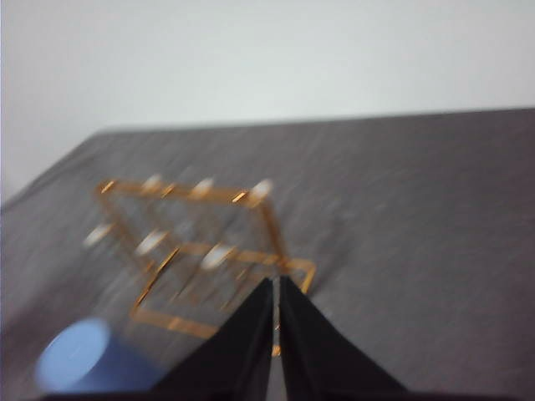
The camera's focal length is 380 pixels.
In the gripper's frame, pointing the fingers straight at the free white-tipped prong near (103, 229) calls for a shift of 19.3 cm to the left and 11.4 cm down.
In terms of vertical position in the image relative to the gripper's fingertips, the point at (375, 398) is further down.
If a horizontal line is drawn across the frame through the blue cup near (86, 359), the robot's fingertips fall above it.
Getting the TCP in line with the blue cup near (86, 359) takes 14.4 cm to the left and 14.7 cm down.
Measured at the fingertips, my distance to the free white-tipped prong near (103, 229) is 36.1 cm.
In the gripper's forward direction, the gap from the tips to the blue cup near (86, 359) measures 12.2 cm.
